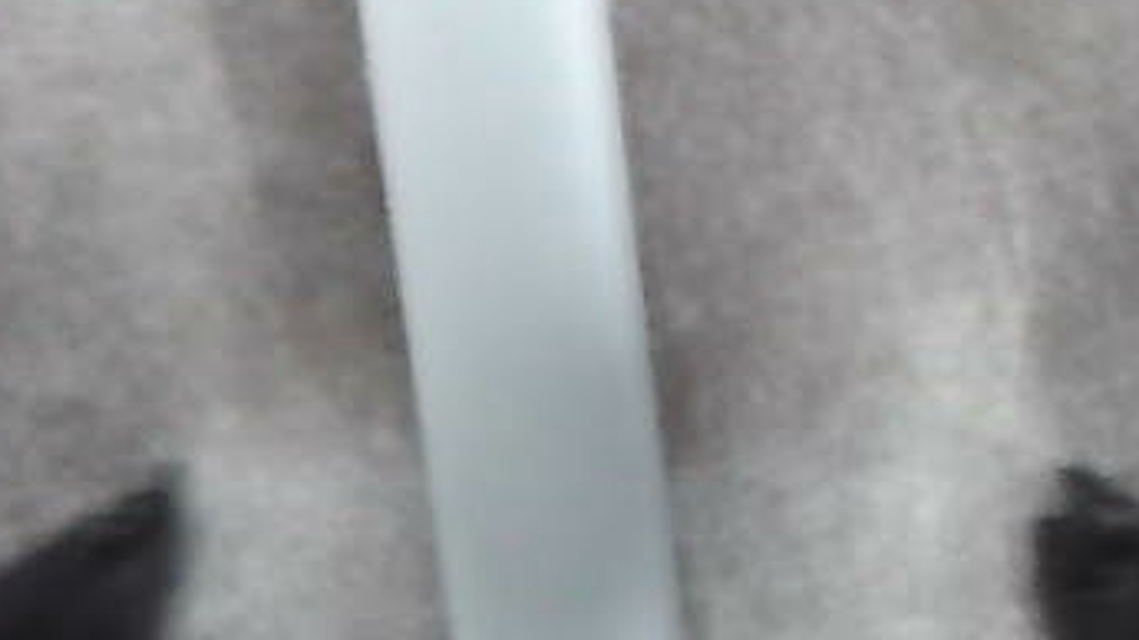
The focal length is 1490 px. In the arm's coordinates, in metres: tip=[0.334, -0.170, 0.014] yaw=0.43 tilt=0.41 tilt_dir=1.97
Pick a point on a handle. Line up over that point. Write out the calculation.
Handle: at (516, 417)
Spot straight below the gripper: (615, 522)
Offset right in the image ≈ -0.008 m
Offset up in the image ≈ 0.011 m
Image right, in the arm's axes = (cos(yaw), sin(yaw)) = (cos(0.43), sin(0.43)) = (0.909, 0.417)
Image up, in the arm's axes = (-sin(yaw), cos(yaw)) = (-0.417, 0.909)
Move = offset right × image right + offset up × image up = -0.008 × (0.909, 0.417) + 0.011 × (-0.417, 0.909) = (-0.012, 0.007) m
Goal = tip + move = (0.334, -0.170) + (-0.012, 0.007) = (0.322, -0.163) m
Length of the move = √((-0.012)² + 0.007²) = 0.014 m
Lined up before the move (within 0.02 m)? 0.014 < 0.02, so yes
